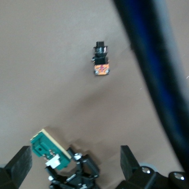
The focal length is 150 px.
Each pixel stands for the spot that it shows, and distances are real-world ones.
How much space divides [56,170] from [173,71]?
0.428 metres

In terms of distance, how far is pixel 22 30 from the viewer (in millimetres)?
357

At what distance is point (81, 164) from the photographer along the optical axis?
15.50 inches

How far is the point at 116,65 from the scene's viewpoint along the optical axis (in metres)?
0.382

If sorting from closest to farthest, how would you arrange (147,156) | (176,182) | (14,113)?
(176,182)
(14,113)
(147,156)

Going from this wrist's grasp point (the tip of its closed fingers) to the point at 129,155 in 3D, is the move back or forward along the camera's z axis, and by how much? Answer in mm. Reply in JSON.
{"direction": "back", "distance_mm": 35}

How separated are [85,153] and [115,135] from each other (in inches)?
4.02

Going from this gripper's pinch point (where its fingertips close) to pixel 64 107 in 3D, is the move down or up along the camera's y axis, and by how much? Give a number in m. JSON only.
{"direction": "up", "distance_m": 0.026}

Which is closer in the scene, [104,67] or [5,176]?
[5,176]

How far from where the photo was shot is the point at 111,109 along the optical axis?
41.0 cm

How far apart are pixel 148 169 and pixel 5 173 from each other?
0.331ft

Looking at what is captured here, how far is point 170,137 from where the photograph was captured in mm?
400

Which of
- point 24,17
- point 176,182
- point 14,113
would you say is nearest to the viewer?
point 176,182

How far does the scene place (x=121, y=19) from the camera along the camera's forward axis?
35.8 cm

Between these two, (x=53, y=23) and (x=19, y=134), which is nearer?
(x=53, y=23)

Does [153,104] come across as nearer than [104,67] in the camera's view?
No

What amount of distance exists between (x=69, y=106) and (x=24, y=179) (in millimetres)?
279

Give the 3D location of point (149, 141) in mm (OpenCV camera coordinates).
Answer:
(155, 131, 435)

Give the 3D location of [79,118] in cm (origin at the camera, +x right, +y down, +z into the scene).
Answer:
(-4.3, 6.5, 41.3)

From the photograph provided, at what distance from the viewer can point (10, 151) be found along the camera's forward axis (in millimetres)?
430

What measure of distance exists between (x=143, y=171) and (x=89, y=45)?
1.042ft

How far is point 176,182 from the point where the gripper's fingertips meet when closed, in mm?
98

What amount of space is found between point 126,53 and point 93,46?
3.17 inches

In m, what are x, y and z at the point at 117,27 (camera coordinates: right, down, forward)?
(0.054, -0.158, 0.362)

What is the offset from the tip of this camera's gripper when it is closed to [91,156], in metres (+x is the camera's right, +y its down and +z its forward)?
(0.012, 0.120, 0.279)

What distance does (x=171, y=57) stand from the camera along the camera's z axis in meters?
0.382

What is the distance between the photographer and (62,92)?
394 millimetres
